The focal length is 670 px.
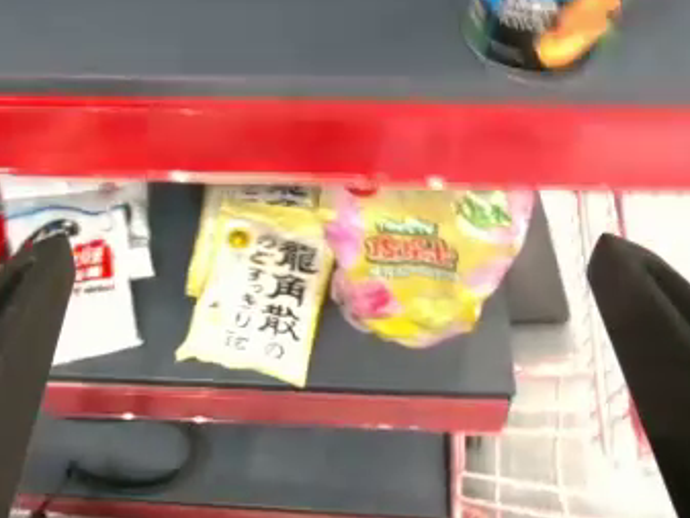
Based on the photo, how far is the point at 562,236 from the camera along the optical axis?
51.84 inches

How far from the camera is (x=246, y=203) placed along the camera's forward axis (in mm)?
735

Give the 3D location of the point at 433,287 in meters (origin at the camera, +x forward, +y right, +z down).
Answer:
(0.621, 0.078, 0.027)

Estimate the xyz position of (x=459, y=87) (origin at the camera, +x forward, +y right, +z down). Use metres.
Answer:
(0.296, 0.048, -0.074)

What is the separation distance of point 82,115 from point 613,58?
0.237m

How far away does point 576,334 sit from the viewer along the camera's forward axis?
4.046 feet

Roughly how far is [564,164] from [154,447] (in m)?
0.874

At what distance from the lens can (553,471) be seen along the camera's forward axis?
3.666 feet

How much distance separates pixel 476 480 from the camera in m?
1.065

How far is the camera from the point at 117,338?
0.666m

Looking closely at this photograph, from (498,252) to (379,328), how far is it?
0.518 feet

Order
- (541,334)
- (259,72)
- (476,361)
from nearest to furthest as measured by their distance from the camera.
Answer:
1. (259,72)
2. (476,361)
3. (541,334)

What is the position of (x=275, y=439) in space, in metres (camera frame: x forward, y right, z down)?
(1.031, -0.112, 0.284)

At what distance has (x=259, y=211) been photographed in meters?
0.730

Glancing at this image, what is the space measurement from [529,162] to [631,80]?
0.053 meters

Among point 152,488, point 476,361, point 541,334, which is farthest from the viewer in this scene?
point 541,334

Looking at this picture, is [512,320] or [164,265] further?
[512,320]

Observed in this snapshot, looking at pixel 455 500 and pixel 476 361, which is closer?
pixel 476 361

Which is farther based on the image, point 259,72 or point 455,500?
point 455,500

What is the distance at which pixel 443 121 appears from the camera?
30.0 cm

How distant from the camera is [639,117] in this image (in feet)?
1.002

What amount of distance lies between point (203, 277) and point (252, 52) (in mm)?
429

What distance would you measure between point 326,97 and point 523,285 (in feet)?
3.397
